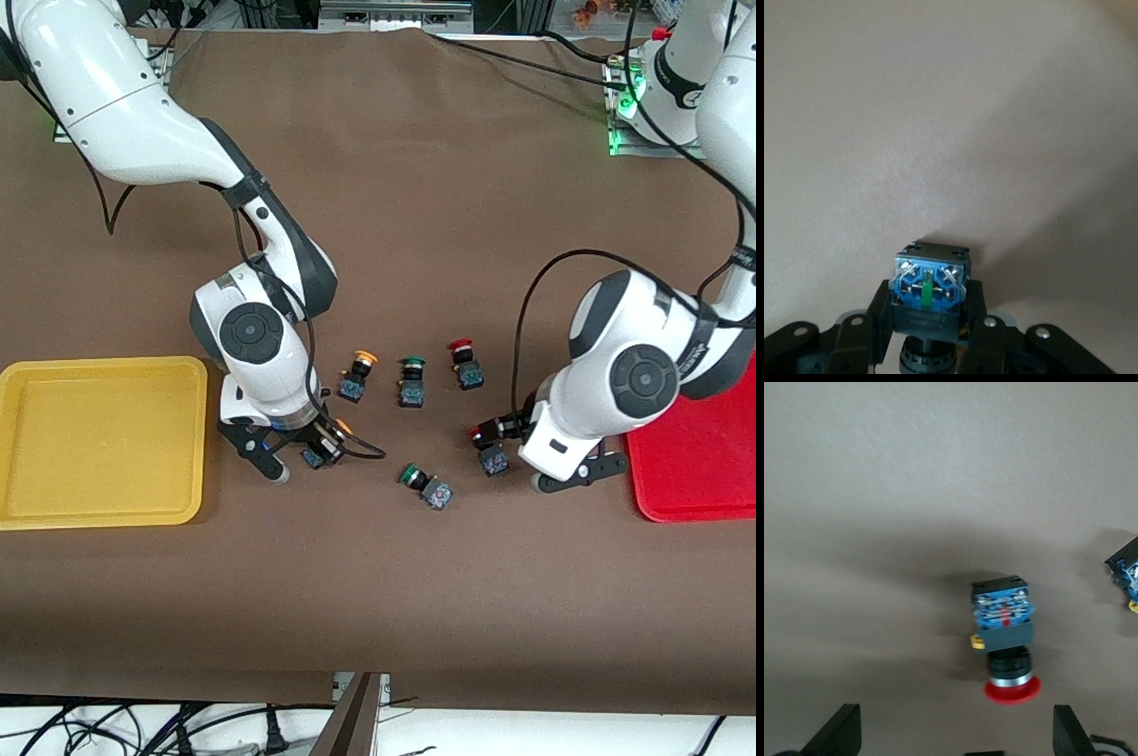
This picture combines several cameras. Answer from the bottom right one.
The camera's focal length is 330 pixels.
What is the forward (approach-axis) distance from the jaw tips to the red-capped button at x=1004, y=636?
39 millimeters

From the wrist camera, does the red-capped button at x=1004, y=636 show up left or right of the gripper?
right

